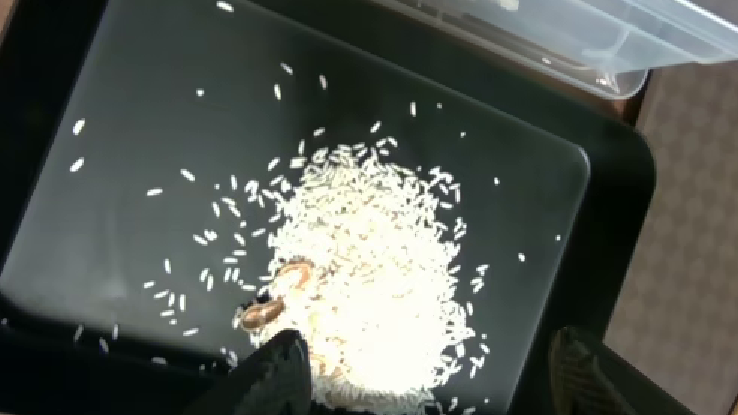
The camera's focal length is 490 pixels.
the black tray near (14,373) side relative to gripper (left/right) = left
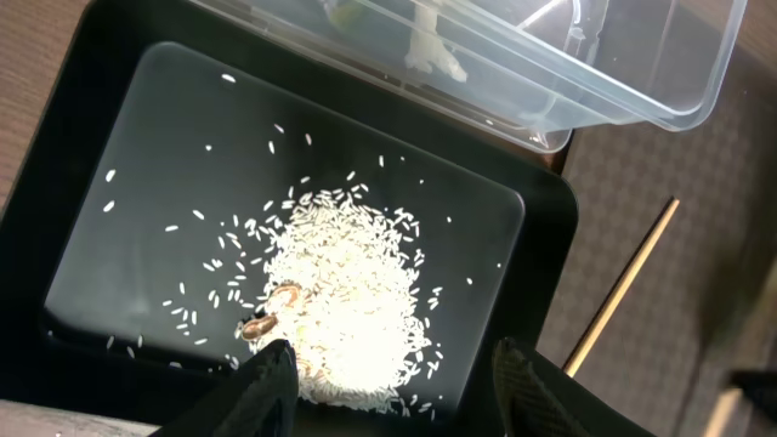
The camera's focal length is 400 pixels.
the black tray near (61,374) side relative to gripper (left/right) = left
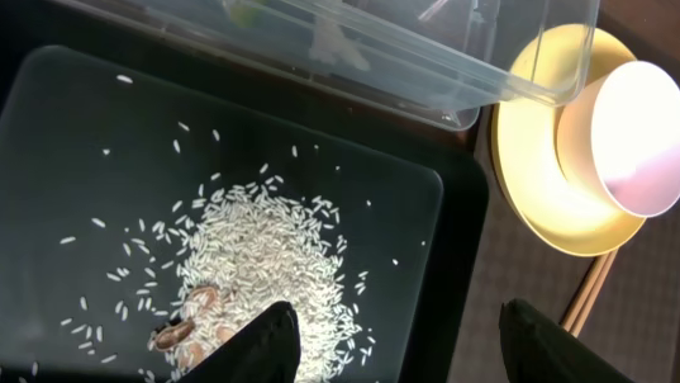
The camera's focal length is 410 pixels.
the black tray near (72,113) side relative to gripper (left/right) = left
